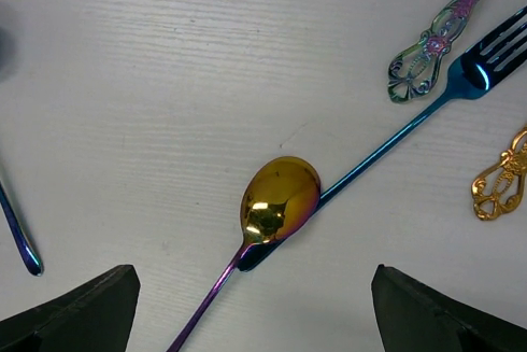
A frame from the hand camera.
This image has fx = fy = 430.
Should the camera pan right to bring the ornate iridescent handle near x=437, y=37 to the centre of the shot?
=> yes
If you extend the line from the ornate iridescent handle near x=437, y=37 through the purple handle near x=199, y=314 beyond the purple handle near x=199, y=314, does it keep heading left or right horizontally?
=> left
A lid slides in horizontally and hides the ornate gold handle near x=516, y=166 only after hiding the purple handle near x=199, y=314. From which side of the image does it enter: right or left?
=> left
